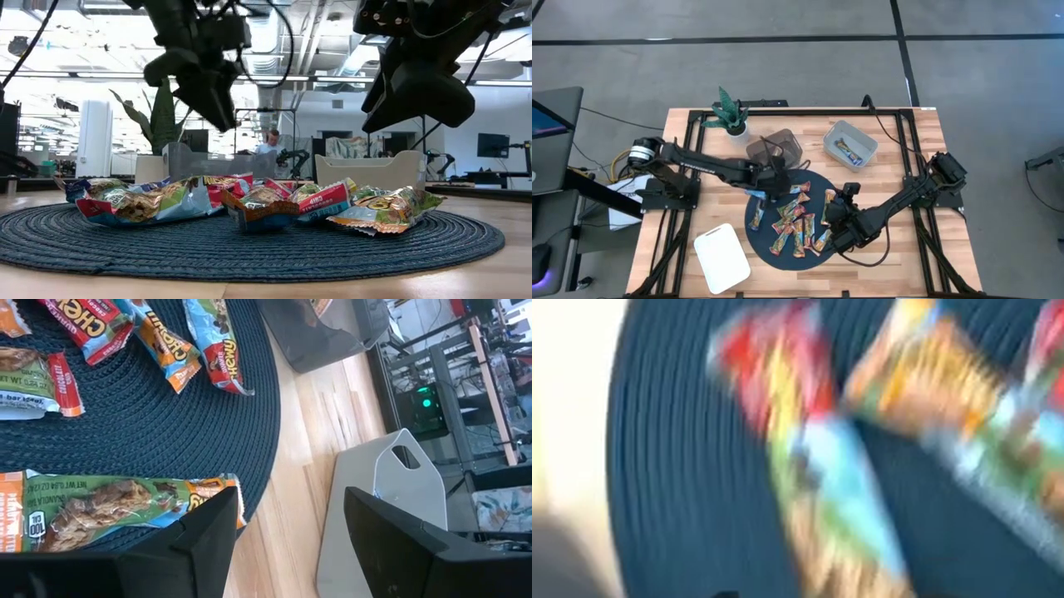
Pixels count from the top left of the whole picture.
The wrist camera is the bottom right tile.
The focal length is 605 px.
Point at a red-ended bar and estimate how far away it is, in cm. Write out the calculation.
Location: (819, 528)
Endpoints: (784, 524), (878, 492)
Size in the image = sqrt((878 - 784)^2 + (524 - 492)^2) = 99 px
Real size: about 3.1 cm
Distance = focal length * real size / size in the image = 605 * 3.1 / 99 = 18.9 cm
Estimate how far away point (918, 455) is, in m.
0.199
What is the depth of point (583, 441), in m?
0.245
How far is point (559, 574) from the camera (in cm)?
24.1
